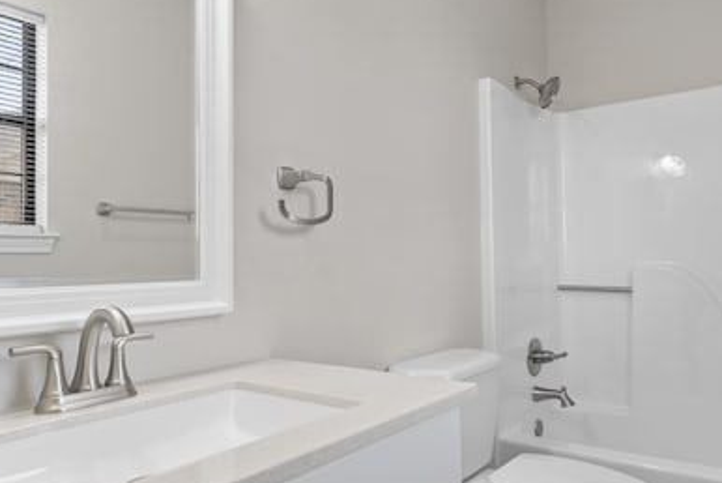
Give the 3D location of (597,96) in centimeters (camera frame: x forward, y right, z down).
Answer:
(285, 116, -70)

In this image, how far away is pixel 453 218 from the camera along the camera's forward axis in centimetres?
213

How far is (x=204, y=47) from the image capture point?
4.24 feet

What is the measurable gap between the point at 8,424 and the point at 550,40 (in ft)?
9.52

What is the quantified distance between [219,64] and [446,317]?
1.16m

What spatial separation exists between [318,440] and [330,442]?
0.05ft

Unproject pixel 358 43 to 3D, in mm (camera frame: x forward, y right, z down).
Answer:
(1722, -4, -565)

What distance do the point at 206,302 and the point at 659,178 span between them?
214 centimetres

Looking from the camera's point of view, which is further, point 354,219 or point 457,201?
point 457,201

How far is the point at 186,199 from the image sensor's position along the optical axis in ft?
4.12

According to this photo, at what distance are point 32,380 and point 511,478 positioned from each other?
4.09 ft

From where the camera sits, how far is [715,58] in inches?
99.3

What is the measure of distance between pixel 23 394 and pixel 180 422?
25 cm

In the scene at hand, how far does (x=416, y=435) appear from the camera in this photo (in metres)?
0.93

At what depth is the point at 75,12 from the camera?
1.13 m

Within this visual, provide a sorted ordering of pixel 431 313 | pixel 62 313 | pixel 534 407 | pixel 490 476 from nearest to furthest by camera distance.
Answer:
pixel 62 313
pixel 490 476
pixel 431 313
pixel 534 407

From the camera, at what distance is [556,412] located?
2.53 m

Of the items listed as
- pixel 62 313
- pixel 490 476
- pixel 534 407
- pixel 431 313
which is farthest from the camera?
pixel 534 407

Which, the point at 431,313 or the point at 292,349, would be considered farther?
the point at 431,313

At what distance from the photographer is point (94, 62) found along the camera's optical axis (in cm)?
115

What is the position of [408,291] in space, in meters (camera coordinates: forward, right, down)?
(1.87, 0.16, 0.16)

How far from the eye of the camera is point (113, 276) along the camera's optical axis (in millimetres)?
1120
